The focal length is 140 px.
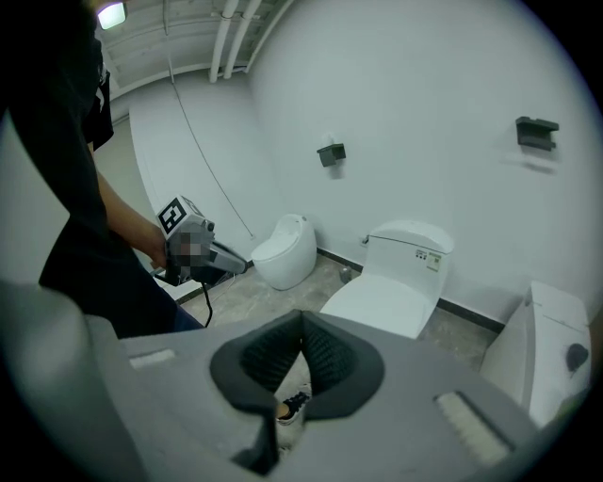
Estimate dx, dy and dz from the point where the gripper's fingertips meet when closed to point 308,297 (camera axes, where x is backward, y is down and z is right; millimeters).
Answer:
(-1119, 462, 59)

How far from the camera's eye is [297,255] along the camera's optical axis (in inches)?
50.00

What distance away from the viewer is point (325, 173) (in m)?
1.151

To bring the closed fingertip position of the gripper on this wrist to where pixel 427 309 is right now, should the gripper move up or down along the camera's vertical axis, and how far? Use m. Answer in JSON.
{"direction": "down", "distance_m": 0.236}

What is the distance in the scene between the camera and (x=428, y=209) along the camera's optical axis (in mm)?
630

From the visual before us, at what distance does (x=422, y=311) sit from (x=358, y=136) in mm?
999

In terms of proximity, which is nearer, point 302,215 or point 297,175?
point 297,175

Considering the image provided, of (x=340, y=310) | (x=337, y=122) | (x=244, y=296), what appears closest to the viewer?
(x=340, y=310)

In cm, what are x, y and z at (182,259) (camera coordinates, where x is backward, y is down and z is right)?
(-20.6, 3.5, -21.3)

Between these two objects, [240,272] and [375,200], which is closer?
[240,272]

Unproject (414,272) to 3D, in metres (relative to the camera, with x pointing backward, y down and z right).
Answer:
(-0.525, 0.144, 0.490)

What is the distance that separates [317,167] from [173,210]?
1.208 m

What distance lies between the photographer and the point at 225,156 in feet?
4.836

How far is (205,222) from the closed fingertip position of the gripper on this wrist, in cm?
25.3

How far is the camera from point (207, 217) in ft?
5.082

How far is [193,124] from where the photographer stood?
3.796 ft

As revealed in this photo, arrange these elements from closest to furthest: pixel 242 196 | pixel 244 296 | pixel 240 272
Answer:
pixel 240 272 < pixel 244 296 < pixel 242 196

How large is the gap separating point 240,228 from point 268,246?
0.713 m

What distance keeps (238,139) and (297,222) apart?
1341 mm

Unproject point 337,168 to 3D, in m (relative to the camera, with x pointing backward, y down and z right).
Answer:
(-1.026, -0.554, 0.273)

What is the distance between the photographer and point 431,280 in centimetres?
45.5

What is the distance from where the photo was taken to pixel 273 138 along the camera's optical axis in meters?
1.499

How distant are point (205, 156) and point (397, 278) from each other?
6.978ft

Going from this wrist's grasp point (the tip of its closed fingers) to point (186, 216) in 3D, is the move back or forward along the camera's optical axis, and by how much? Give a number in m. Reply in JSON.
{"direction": "forward", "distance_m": 0.091}

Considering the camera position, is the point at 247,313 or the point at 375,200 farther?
the point at 247,313

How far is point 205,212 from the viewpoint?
4.995 ft

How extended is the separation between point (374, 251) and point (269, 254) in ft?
2.707
